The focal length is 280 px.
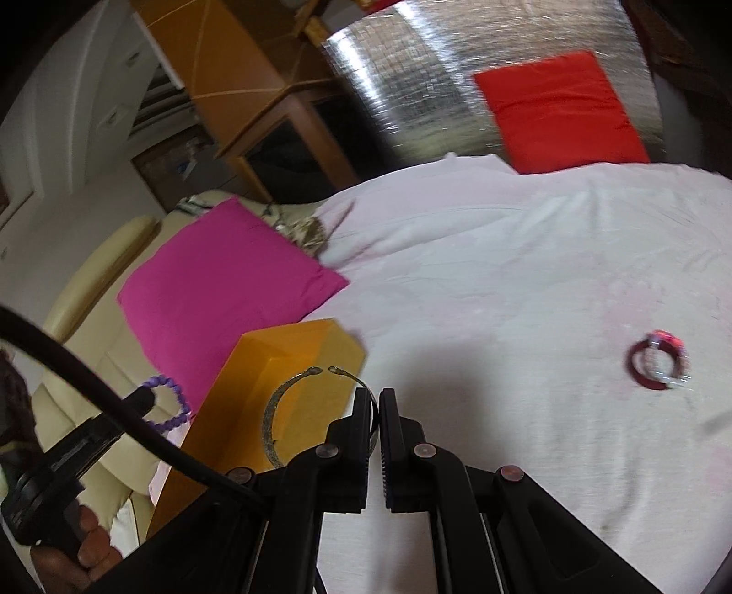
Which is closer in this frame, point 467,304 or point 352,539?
point 352,539

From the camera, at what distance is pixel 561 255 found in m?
0.271

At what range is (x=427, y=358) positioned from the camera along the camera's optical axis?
0.905 ft

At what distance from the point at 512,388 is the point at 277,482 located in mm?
199

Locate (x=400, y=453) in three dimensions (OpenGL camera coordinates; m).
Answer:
(0.009, -0.041, -0.081)

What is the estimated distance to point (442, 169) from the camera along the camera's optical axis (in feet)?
1.647

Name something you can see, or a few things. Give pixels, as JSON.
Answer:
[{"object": "metal cuff", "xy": [279, 411]}]

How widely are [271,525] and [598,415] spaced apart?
0.216m

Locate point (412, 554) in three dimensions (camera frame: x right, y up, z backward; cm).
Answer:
(3.0, -16.4, -14.6)

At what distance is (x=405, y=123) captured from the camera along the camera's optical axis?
0.767 meters

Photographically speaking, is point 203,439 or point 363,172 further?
point 363,172

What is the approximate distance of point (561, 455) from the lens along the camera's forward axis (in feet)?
0.483

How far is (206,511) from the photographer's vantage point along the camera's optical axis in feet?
0.169

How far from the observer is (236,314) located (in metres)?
0.432

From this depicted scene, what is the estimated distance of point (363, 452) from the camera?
0.281 ft

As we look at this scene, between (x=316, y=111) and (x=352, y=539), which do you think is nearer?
(x=352, y=539)

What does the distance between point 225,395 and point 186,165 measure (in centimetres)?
486.2

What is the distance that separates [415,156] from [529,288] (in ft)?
2.630
